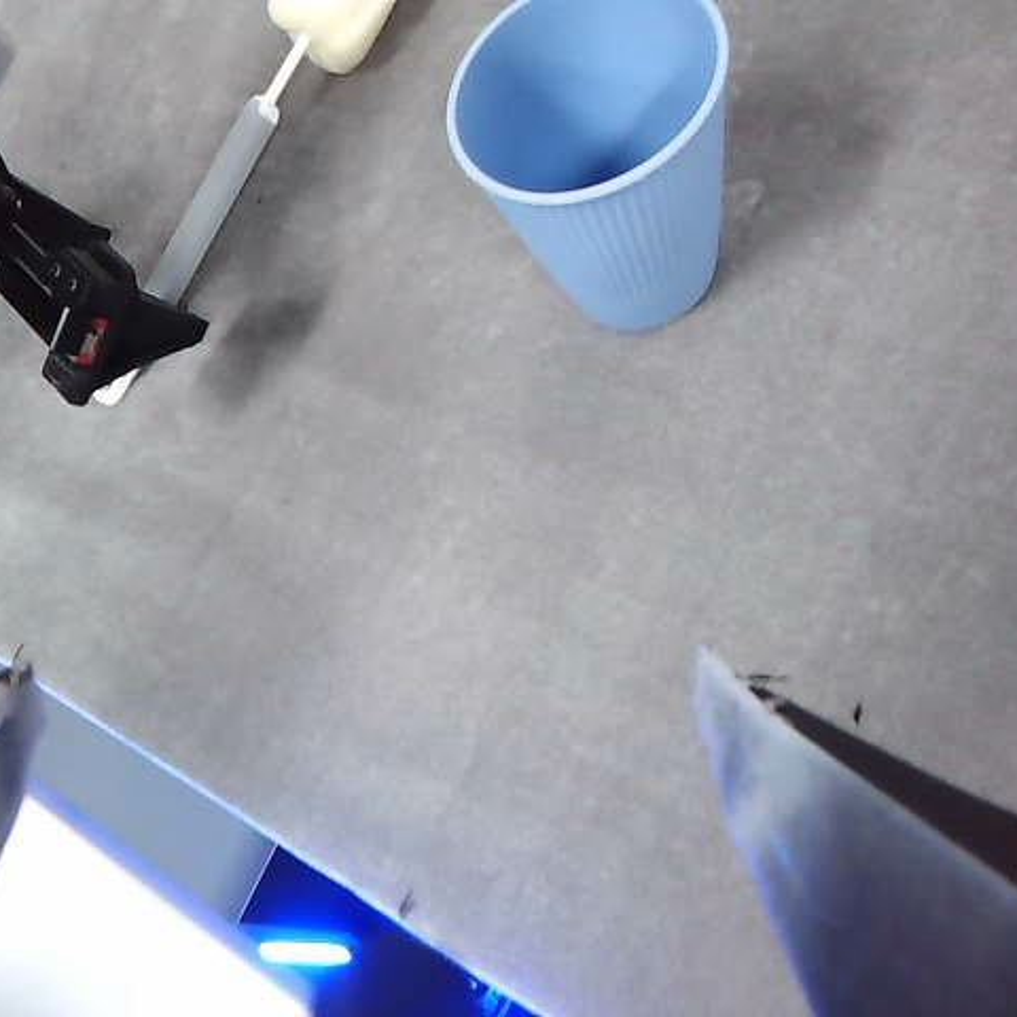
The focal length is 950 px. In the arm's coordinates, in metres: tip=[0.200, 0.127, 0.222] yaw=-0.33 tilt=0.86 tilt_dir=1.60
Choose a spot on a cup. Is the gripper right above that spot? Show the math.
Cup: at (600, 157)
Going straight down, the gripper lands at: (618, 832)
Error right in the image ≈ 0.022 m
Error up in the image ≈ 0.231 m
Image right, in the arm's axes = (cos(yaw), sin(yaw)) = (cos(-0.33), sin(-0.33)) = (0.946, -0.324)
Image up, in the arm's axes = (-sin(yaw), cos(yaw)) = (0.324, 0.946)
Move = error right × image right + error up × image up = 0.022 × (0.946, -0.324) + 0.231 × (0.324, 0.946) = (0.096, 0.211) m
Goal = tip + move = (0.200, 0.127) + (0.096, 0.211) = (0.296, 0.338) m
Distance to move = √(0.096² + 0.211²) = 0.232 m
Lined up (within 0.02 m)? 0.232 ≥ 0.02, so no
